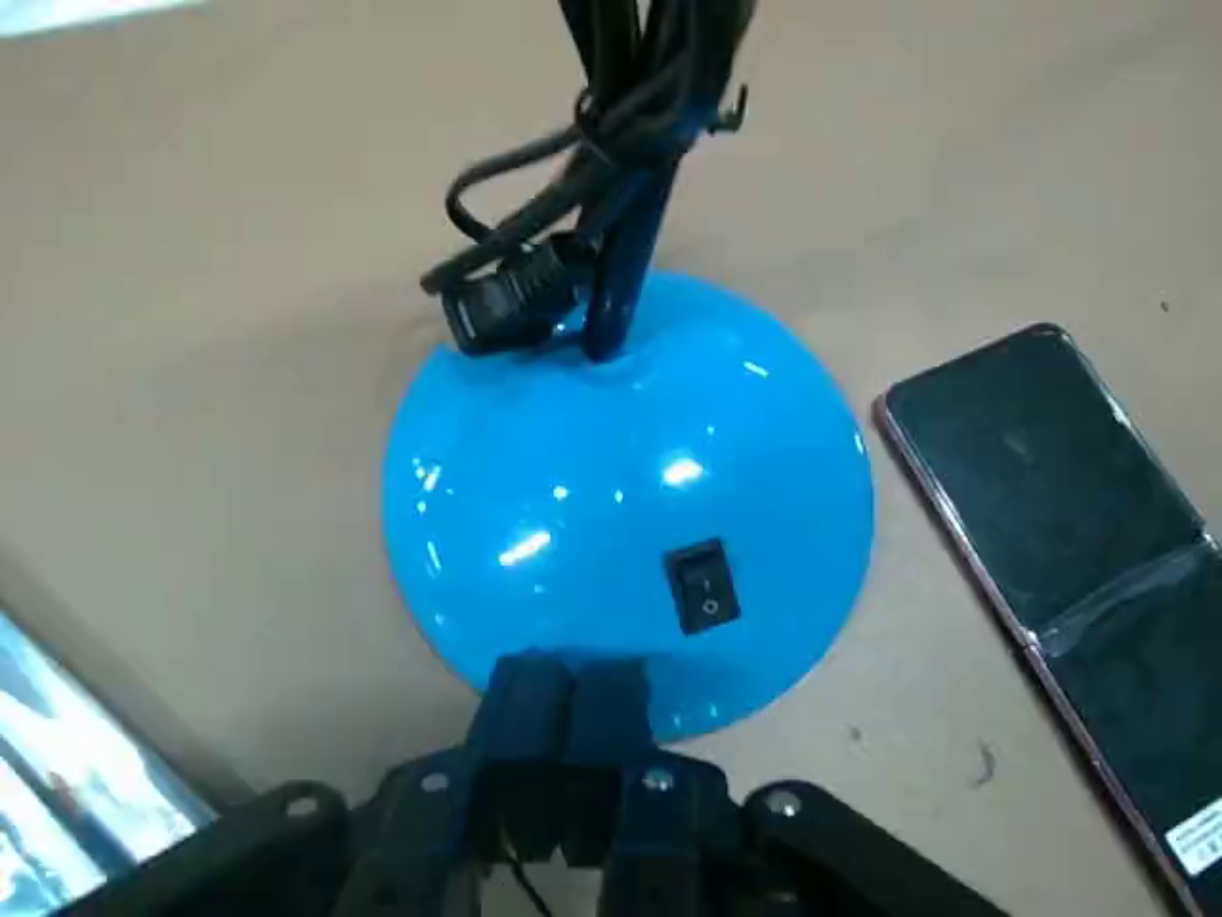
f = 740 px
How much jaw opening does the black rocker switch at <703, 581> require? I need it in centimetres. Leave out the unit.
1.5
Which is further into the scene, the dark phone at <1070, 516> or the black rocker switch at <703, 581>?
dark phone
